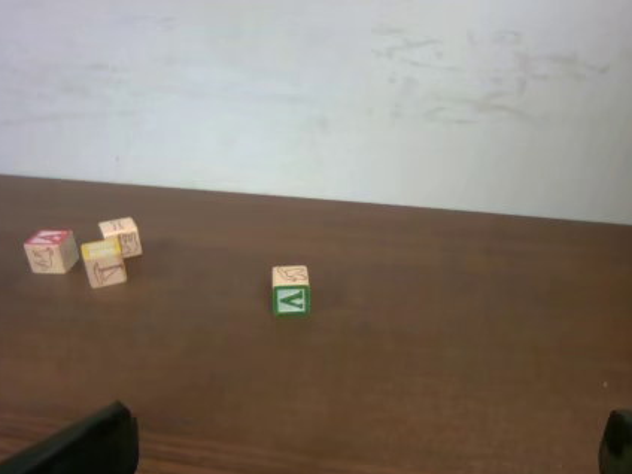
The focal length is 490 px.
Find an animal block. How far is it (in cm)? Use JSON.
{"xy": [289, 276], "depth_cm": 40.3}
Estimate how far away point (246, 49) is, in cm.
54.4
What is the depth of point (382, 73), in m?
0.55
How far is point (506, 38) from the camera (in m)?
0.52
